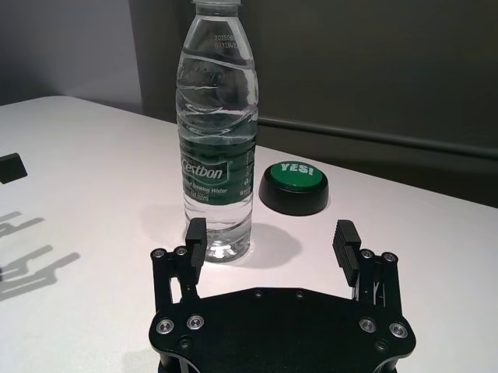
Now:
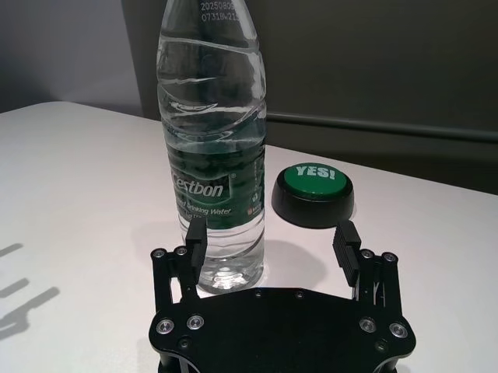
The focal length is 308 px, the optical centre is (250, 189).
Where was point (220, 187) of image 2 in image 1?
[220, 171]
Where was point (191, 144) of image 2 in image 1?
[199, 136]
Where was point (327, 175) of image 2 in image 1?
[306, 171]
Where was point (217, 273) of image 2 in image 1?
[211, 244]
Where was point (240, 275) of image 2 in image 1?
[230, 247]
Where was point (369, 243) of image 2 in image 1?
hidden
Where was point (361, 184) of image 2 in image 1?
[336, 182]
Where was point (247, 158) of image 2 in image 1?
[242, 150]
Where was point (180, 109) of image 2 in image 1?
[193, 110]
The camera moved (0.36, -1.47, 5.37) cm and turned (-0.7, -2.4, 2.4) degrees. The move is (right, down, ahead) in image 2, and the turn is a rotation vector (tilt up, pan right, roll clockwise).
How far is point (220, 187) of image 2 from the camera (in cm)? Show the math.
Same point in image 1: (220, 171)
Lens distortion: small
With the camera's turn undone = (220, 171) rotated by (0.7, 2.4, -2.4) degrees = (232, 168)
Parallax in y = 168 − 187 = -19 px
Pixels from centre = 168 − 189 = -21 px
Depth = (focal length × move down − pixels from centre × move ahead) ÷ parallax = (308 × (-1.47) − (-21) × 5.37) ÷ (-19) = (-452.76 − (-112.77)) ÷ (-19) = -339.99 ÷ (-19) = 17.9 cm
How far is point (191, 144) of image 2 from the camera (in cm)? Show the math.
Same point in image 1: (199, 136)
Lens distortion: small
With the camera's turn undone = (199, 136) rotated by (0.7, 2.4, -2.4) degrees = (210, 134)
Parallax in x = 210 − 191 = 19 px
Pixels from centre = 210 − 250 = -40 px
Depth = (focal length × move right − pixels from centre × move ahead) ÷ parallax = (308 × 0.36 − (-40) × 5.37) ÷ 19 = (110.88 − (-214.8)) ÷ 19 = 325.68 ÷ 19 = 17.1 cm
